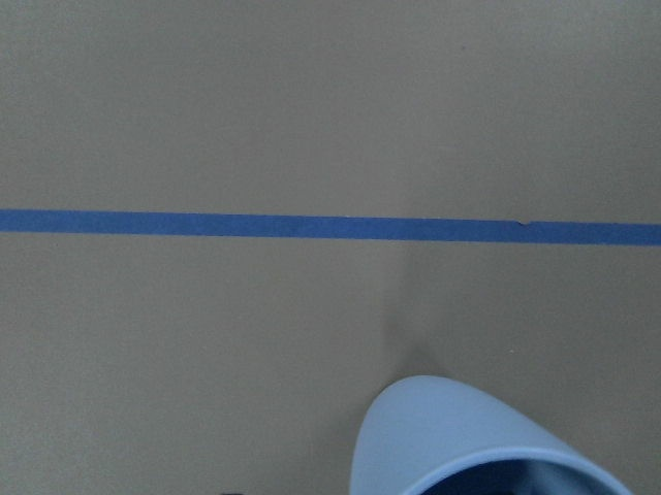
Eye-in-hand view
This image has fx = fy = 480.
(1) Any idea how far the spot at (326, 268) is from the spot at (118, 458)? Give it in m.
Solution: 0.128 m.
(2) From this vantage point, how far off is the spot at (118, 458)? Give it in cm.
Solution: 21.8 cm.
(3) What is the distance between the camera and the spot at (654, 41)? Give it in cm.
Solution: 21.7 cm.
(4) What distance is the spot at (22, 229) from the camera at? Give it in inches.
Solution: 8.4 in.
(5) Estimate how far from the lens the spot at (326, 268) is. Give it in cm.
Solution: 21.7 cm.
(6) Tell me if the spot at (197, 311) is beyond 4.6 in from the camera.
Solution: Yes.
